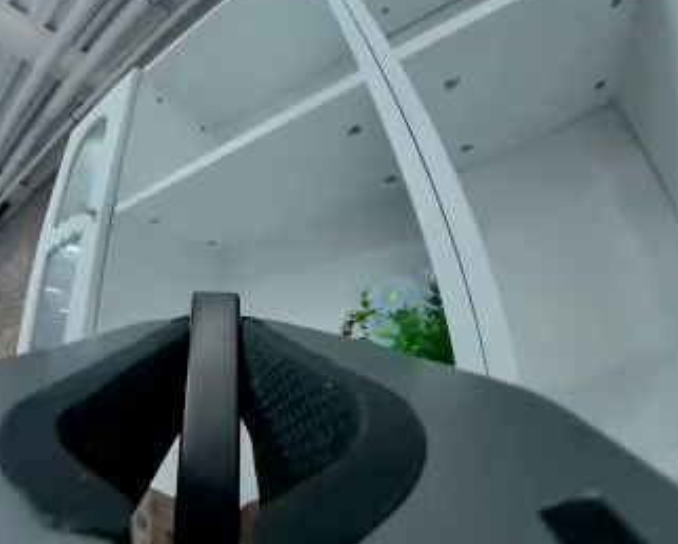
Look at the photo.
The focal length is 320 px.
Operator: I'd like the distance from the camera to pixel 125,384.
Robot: About 6.4 cm
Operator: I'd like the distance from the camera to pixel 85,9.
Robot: About 60.8 cm
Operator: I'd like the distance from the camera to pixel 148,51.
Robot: About 89.8 cm
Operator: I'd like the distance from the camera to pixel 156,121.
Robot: About 48.0 cm
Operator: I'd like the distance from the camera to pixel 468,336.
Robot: About 19.0 cm
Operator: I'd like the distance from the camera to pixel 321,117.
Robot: About 27.4 cm
